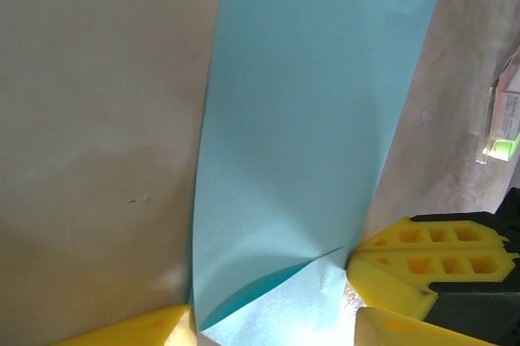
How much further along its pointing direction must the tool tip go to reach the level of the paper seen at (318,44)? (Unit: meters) 0.037 meters
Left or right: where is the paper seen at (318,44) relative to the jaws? Right
